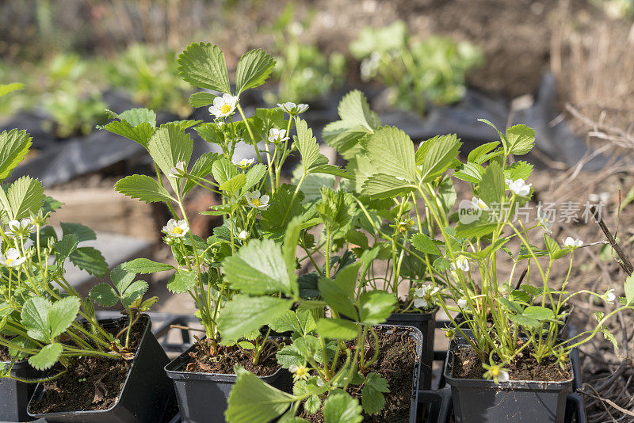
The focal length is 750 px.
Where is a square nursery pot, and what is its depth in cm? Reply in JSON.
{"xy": [427, 336], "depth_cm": 68.5}
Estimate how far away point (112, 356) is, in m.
0.622
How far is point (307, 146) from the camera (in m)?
0.578
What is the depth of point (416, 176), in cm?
54.8
